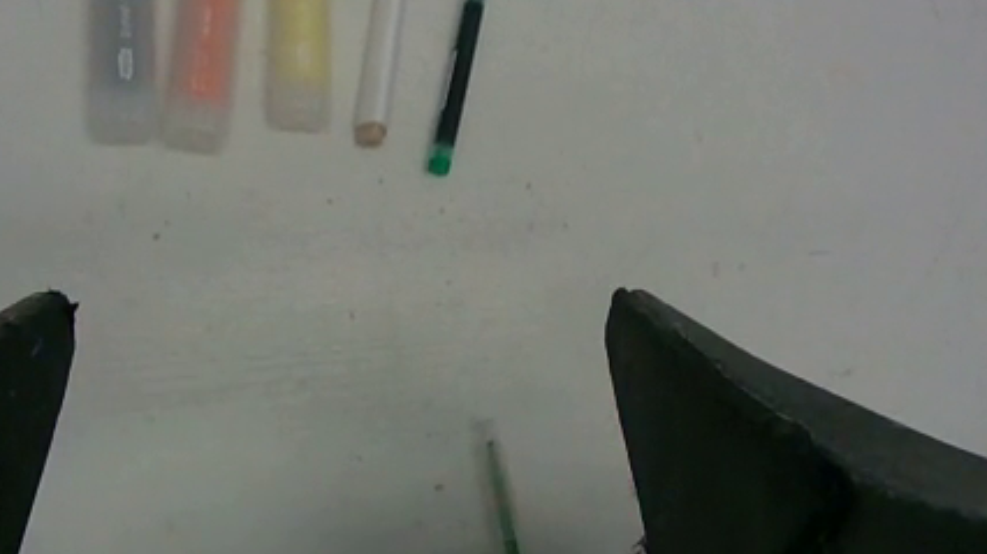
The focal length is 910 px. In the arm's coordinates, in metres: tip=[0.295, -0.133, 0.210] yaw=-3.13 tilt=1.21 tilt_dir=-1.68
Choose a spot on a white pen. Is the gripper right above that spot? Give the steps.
White pen: at (383, 35)
Where the gripper would land: (201, 409)
Error right in the picture ~ 0.066 m
Error up in the picture ~ 0.160 m
Picture right, in the arm's axes = (cos(yaw), sin(yaw)) = (cos(-3.13), sin(-3.13)) = (-1.000, -0.012)
Picture up, in the arm's axes = (-sin(yaw), cos(yaw)) = (0.012, -1.000)
Move = error right * picture right + error up * picture up = 0.066 * (-1.000, -0.012) + 0.160 * (0.012, -1.000) = (-0.064, -0.161) m
Target = tip + move = (0.295, -0.133) + (-0.064, -0.161) = (0.231, -0.294) m
Length of the move = sqrt((-0.064)**2 + (-0.161)**2) = 0.173 m
Lined up (within 0.02 m)? 0.173 >= 0.02, so no
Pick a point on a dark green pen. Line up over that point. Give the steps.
Dark green pen: at (457, 59)
Where the gripper would land: (201, 409)
Error right in the picture ~ 0.100 m
Error up in the picture ~ 0.154 m
Picture right, in the arm's axes = (cos(yaw), sin(yaw)) = (cos(-3.13), sin(-3.13)) = (-1.000, -0.012)
Picture up, in the arm's axes = (-sin(yaw), cos(yaw)) = (0.012, -1.000)
Move = error right * picture right + error up * picture up = 0.100 * (-1.000, -0.012) + 0.154 * (0.012, -1.000) = (-0.098, -0.155) m
Target = tip + move = (0.295, -0.133) + (-0.098, -0.155) = (0.197, -0.288) m
Length of the move = sqrt((-0.098)**2 + (-0.155)**2) = 0.183 m
Lined up before moving (within 0.02 m)? 0.183 >= 0.02, so no
